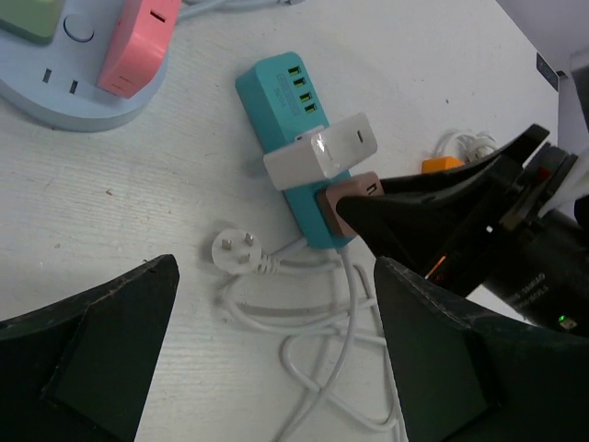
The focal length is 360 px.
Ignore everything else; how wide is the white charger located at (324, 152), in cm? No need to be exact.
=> Around 3 centimetres across.
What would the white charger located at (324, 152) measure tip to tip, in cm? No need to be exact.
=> Approximately 8 centimetres.
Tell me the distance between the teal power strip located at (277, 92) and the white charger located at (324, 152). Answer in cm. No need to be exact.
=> 8 centimetres
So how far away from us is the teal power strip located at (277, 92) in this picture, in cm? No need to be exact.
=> The camera is 27 centimetres from the teal power strip located at (277, 92).
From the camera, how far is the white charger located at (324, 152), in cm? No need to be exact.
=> Close to 22 centimetres.
